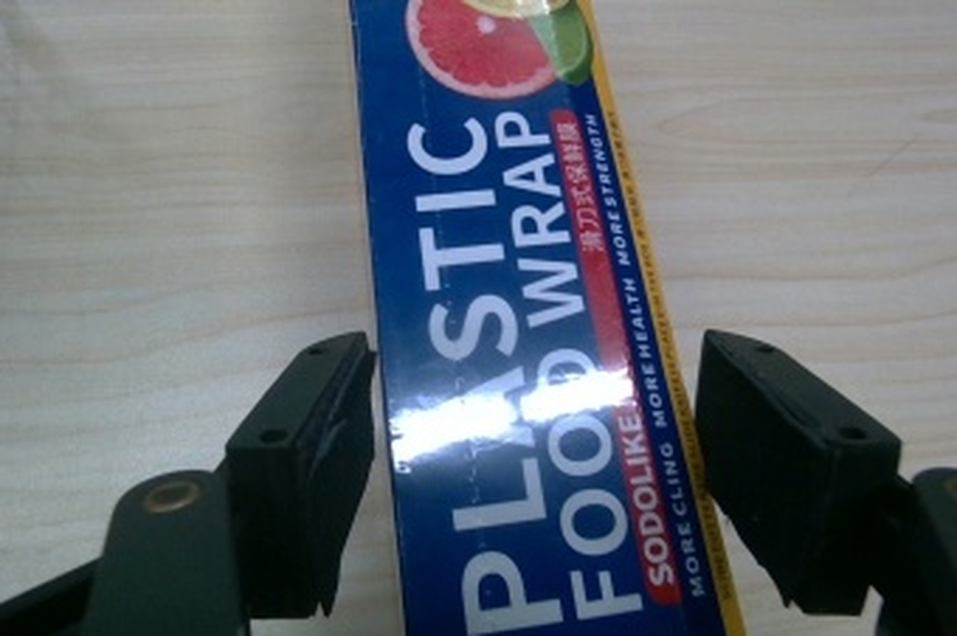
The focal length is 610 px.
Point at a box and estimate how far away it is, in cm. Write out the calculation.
Position in the image: (564, 567)
Edge pixels: (382, 352), (665, 325)
Size in pixels = sqrt((665 - 382)**2 + (352 - 325)**2) = 284 px
Actual size ~ 4.0 cm
Distance from the camera = focal length * actual size / size in pixels = 610 * 4.0 / 284 = 8.6 cm
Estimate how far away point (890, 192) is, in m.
0.194
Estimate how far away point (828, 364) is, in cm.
16.9
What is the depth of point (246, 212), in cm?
15.6
